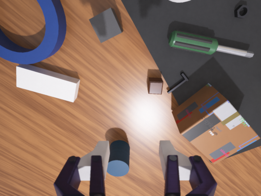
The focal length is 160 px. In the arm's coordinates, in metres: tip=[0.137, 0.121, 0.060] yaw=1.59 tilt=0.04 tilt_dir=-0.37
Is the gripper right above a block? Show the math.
Block: at (155, 85)
Where the gripper would land: (134, 83)
Error right in the image ≈ 0.028 m
Error up in the image ≈ 0.004 m
Image right, in the arm's axes = (cos(yaw), sin(yaw)) = (cos(1.59), sin(1.59)) = (-0.019, 1.000)
Image up, in the arm's axes = (-sin(yaw), cos(yaw)) = (-1.000, -0.019)
Move = error right · image right + error up · image up = 0.028 · (-0.019, 1.000) + 0.004 · (-1.000, -0.019) = (-0.005, 0.028) m
New position = tip + move = (0.137, 0.121) + (-0.005, 0.028) = (0.132, 0.149) m
Length of the move = √((-0.005)² + 0.028²) = 0.028 m
Lined up (within 0.02 m)? 0.028 ≥ 0.02, so no
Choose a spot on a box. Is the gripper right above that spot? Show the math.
Box: at (213, 124)
Where the gripper would land: (134, 83)
Error right in the image ≈ 0.098 m
Error up in the image ≈ -0.033 m
Image right, in the arm's axes = (cos(yaw), sin(yaw)) = (cos(1.59), sin(1.59)) = (-0.019, 1.000)
Image up, in the arm's axes = (-sin(yaw), cos(yaw)) = (-1.000, -0.019)
Move = error right · image right + error up · image up = 0.098 · (-0.019, 1.000) + (-0.033) · (-1.000, -0.019) = (0.031, 0.099) m
New position = tip + move = (0.137, 0.121) + (0.031, 0.099) = (0.168, 0.220) m
Length of the move = √(0.031² + 0.099²) = 0.104 m
Lined up (within 0.02 m)? 0.104 ≥ 0.02, so no
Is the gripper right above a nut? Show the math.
Nut: at (244, 12)
Where the gripper would land: (134, 83)
Error right in the image ≈ 0.131 m
Error up in the image ≈ 0.092 m
Image right, in the arm's axes = (cos(yaw), sin(yaw)) = (cos(1.59), sin(1.59)) = (-0.019, 1.000)
Image up, in the arm's axes = (-sin(yaw), cos(yaw)) = (-1.000, -0.019)
Move = error right · image right + error up · image up = 0.131 · (-0.019, 1.000) + 0.092 · (-1.000, -0.019) = (-0.094, 0.129) m
New position = tip + move = (0.137, 0.121) + (-0.094, 0.129) = (0.043, 0.250) m
Length of the move = √((-0.094)² + 0.129²) = 0.160 m
Lined up (within 0.02 m)? 0.160 ≥ 0.02, so no
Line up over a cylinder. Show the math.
Cylinder: at (118, 158)
Where the gripper would land: (134, 83)
Error right in the image ≈ -0.025 m
Error up in the image ≈ -0.110 m
Image right, in the arm's axes = (cos(yaw), sin(yaw)) = (cos(1.59), sin(1.59)) = (-0.019, 1.000)
Image up, in the arm's axes = (-sin(yaw), cos(yaw)) = (-1.000, -0.019)
Move = error right · image right + error up · image up = -0.025 · (-0.019, 1.000) + (-0.110) · (-1.000, -0.019) = (0.110, -0.023) m
New position = tip + move = (0.137, 0.121) + (0.110, -0.023) = (0.247, 0.098) m
Length of the move = √(0.110² + (-0.023)²) = 0.112 m
Lined up before moving (within 0.02 m)? 0.112 ≥ 0.02, so no
